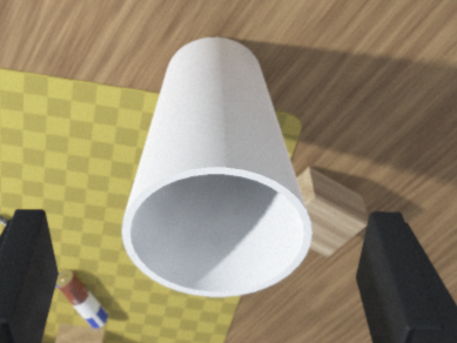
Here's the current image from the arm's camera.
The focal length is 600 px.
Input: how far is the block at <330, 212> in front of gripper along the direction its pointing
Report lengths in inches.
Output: 6 inches along the approach axis.
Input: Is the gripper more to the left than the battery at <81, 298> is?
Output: No
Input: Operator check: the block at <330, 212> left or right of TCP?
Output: That's right.
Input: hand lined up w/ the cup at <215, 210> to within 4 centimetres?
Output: No
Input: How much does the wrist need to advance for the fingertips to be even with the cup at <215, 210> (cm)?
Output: The cup at <215, 210> is 11 centimetres ahead.
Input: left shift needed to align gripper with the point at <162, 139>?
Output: Yes
